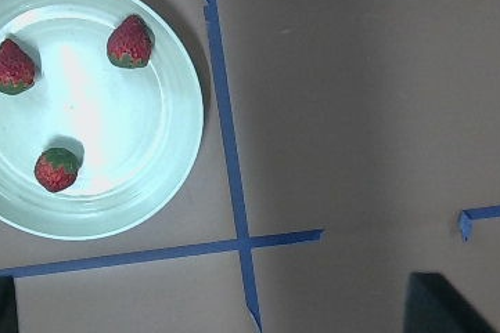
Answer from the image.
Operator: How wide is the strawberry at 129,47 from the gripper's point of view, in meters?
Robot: Approximately 0.03 m
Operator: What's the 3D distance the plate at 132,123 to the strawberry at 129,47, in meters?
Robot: Approximately 0.07 m
